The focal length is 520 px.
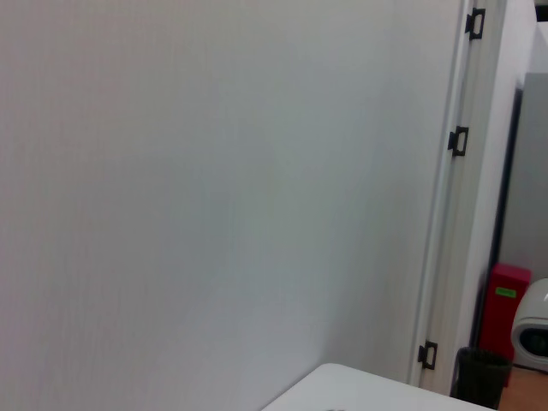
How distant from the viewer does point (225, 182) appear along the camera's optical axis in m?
0.52

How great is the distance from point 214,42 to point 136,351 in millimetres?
282

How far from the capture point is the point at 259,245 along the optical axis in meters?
0.60

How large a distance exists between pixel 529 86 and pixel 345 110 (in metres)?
2.26

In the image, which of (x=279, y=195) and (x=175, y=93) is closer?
(x=175, y=93)

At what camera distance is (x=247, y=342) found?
1.983 feet

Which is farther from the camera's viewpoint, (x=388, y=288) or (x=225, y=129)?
(x=388, y=288)

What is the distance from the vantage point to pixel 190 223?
482mm

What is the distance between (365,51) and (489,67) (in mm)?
1402

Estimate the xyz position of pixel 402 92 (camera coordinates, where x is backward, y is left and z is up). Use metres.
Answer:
(-0.979, -0.251, 0.217)

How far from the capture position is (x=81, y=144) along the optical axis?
36.6cm

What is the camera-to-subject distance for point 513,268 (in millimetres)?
2650

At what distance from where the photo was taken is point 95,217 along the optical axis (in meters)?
0.39

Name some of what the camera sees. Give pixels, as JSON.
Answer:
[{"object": "red box", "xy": [505, 312]}]

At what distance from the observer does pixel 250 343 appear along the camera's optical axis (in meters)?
0.61

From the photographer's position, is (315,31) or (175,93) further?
(315,31)

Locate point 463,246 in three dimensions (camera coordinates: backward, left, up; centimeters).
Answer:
(-207.3, -76.9, -14.7)

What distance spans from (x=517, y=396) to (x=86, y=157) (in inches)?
100.58
